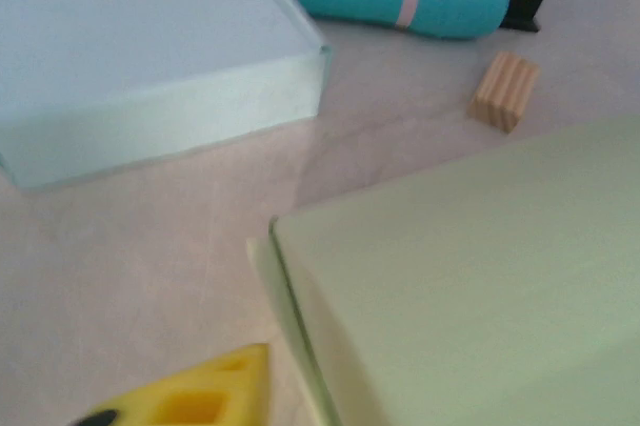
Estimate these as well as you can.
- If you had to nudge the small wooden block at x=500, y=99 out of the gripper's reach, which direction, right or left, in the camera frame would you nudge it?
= right
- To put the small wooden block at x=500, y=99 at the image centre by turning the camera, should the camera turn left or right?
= right
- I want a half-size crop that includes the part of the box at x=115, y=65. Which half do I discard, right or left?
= right
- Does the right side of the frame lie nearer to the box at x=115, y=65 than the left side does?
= no
